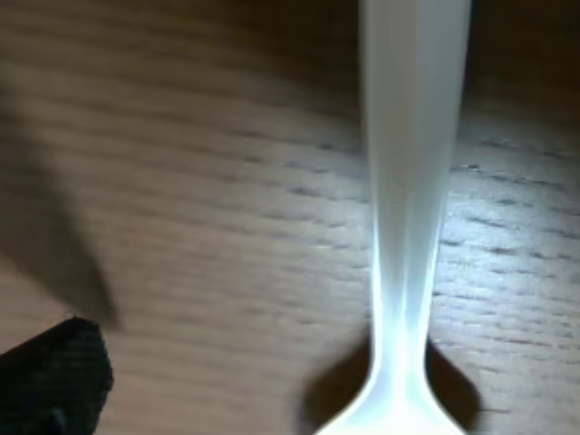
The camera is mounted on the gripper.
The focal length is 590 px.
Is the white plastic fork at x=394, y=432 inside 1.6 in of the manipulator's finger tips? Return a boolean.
true

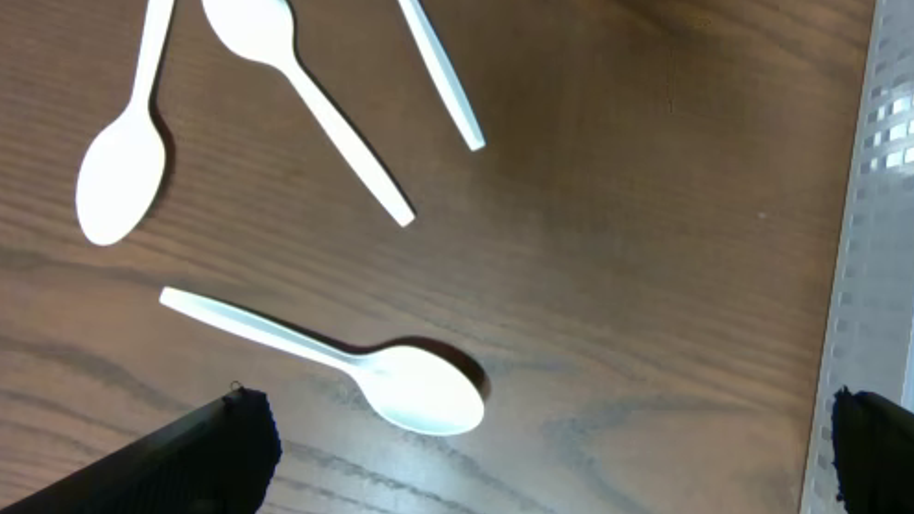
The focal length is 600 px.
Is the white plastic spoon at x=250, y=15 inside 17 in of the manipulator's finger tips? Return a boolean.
true

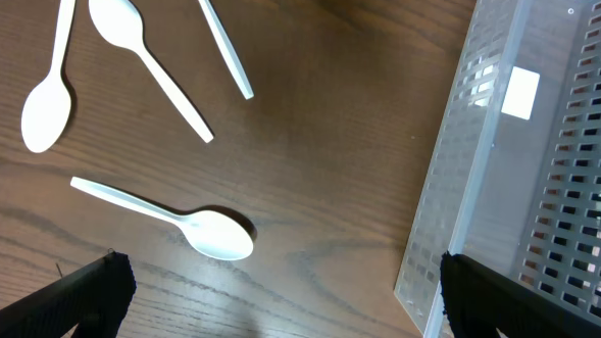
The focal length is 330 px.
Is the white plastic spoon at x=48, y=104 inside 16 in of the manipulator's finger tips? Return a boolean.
true

